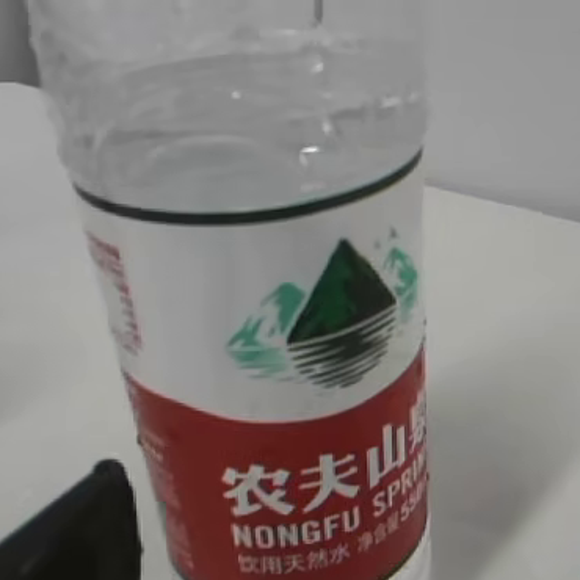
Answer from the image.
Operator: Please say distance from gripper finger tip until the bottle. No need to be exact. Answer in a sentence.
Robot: The bottle is 0.06 meters away.
